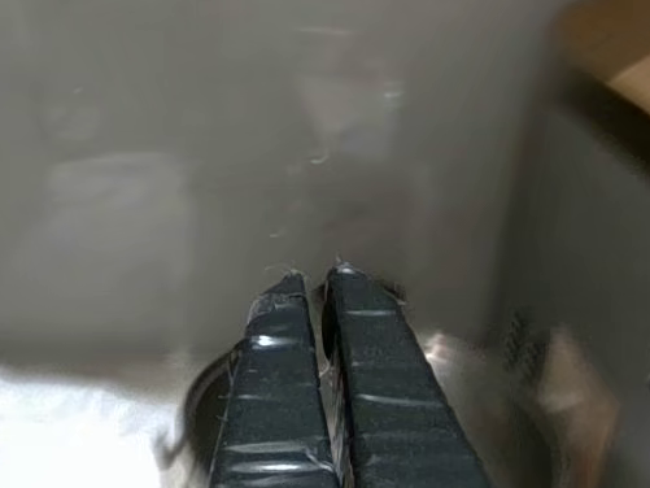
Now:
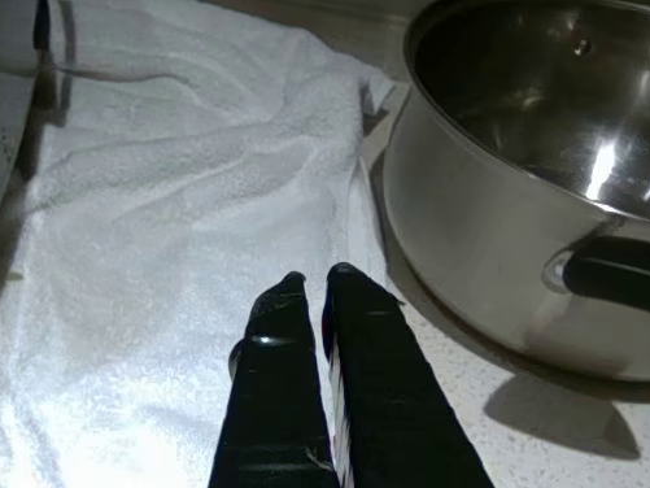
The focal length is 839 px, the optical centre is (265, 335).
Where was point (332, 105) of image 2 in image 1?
[138, 459]
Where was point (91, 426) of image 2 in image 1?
out of view
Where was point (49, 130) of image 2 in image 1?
out of view
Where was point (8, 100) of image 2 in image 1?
out of view
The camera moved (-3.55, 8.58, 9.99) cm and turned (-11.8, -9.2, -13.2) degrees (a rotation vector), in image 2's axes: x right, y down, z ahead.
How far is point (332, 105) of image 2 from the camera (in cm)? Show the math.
Match in image 1: (138, 459)
Lens distortion: small
With the camera's turn undone = (138, 459) rotated by (11.8, 9.2, 13.2) degrees = (269, 270)
Parallax in y = 270 - 105 = 165 px
Pixels from centre = 270 - 335 = -65 px
Depth = (focal length * move down - pixels from centre * move ahead) / parallax = (839 * 8.58 - (-65) * 9.99) / 165 = (7198.62 - (-649.35)) / 165 = 7847.97 / 165 = 47.6 cm
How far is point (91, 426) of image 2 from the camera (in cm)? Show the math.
Match in image 1: out of view, so can't triangulate
Depth ≈ 32.4 cm
